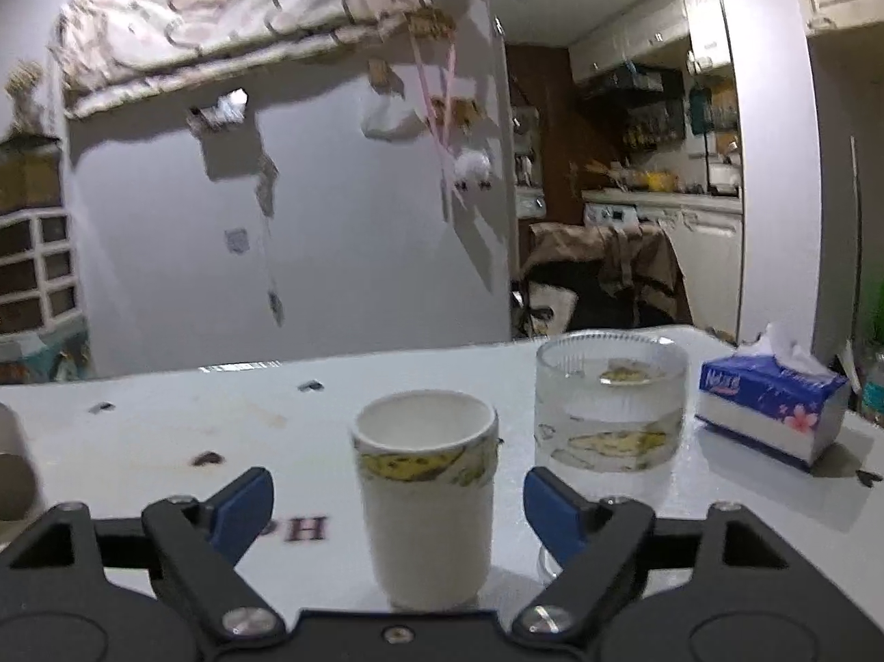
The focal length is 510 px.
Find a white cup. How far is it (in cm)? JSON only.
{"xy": [427, 530], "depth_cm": 20.5}
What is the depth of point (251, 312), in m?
1.210
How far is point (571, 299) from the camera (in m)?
1.176
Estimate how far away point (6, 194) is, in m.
0.888
